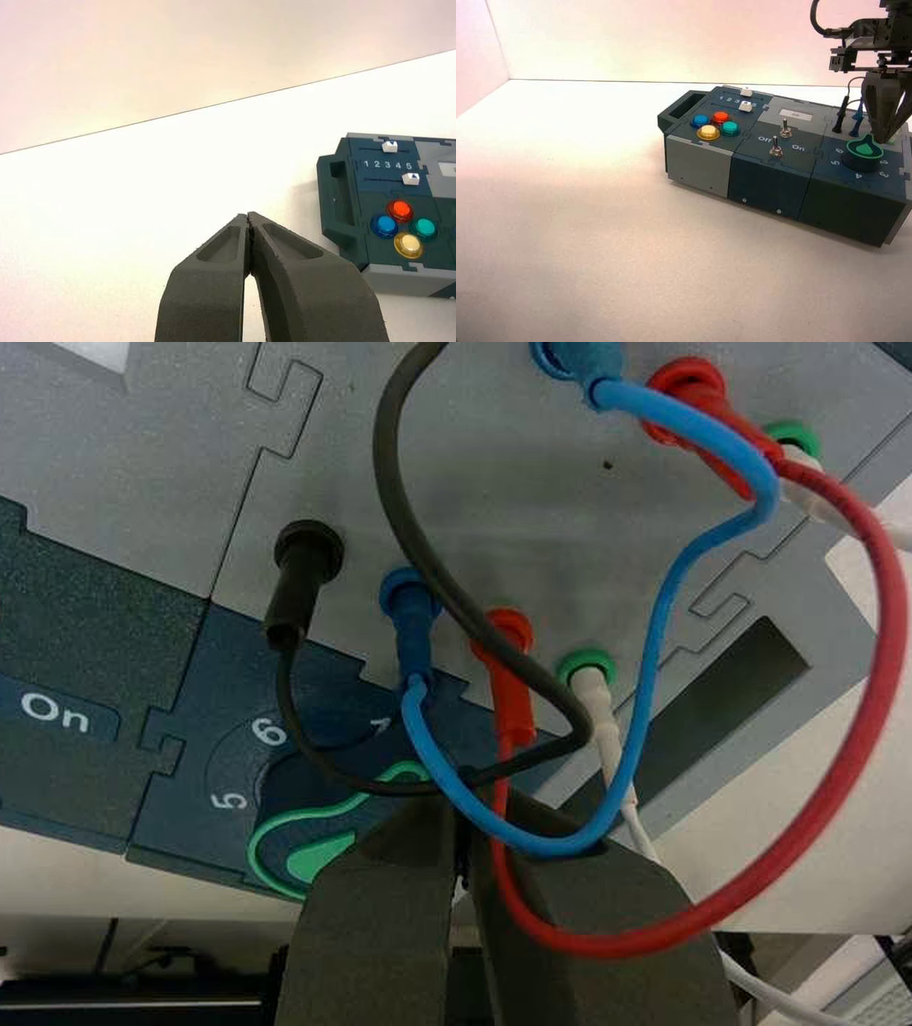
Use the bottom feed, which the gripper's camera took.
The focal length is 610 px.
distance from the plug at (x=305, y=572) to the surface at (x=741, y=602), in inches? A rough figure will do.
Approximately 4 inches
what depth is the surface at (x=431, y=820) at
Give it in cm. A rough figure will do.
Approximately 10 centimeters
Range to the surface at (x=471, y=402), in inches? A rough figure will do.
Approximately 4 inches
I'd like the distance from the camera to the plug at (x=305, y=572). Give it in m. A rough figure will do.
Approximately 0.11 meters
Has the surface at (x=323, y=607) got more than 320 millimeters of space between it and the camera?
Nope
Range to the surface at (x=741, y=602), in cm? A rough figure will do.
Approximately 13 centimeters
